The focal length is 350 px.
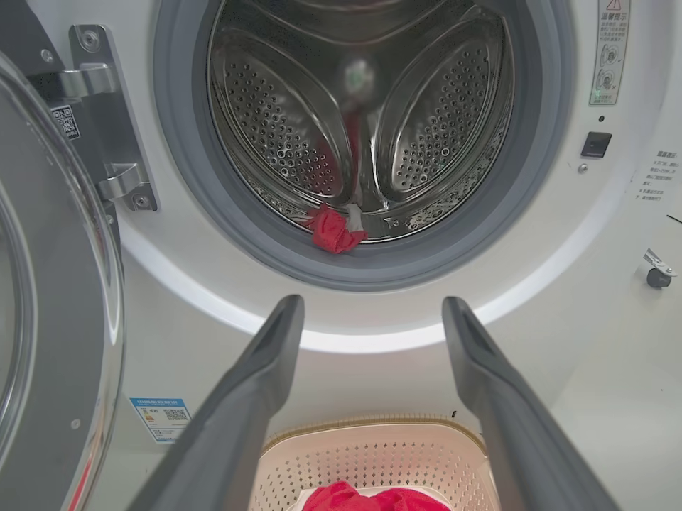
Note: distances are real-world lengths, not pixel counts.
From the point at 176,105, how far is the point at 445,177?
0.755 feet

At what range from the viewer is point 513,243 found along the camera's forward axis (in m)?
0.312

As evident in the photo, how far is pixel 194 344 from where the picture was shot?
36.5 centimetres

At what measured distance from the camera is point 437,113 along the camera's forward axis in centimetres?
29.7

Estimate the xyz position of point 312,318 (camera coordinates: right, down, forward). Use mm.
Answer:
(-28, 66, 369)

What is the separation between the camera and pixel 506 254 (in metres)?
0.318

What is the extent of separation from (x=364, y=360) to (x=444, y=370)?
94 mm

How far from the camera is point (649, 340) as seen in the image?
0.663m

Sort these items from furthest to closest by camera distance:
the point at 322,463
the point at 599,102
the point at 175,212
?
the point at 322,463 > the point at 175,212 > the point at 599,102

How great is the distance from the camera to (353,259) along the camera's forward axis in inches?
13.78

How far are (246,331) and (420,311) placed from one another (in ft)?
0.580

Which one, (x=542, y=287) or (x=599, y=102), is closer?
(x=599, y=102)

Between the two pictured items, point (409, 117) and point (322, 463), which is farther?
point (322, 463)

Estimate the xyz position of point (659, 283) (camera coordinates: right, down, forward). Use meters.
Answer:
(0.841, 0.076, 0.813)

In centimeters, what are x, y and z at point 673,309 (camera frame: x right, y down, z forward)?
(80.7, 13.4, 74.0)

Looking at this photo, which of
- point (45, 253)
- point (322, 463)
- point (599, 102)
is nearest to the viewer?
point (45, 253)

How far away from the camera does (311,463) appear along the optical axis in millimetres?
397

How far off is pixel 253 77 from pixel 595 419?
68.0 centimetres

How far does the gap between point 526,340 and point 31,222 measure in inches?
16.18

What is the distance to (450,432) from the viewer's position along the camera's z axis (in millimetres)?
372

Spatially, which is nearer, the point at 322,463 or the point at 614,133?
the point at 614,133

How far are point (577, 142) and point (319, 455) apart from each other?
1.328ft

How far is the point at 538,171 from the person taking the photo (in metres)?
0.270
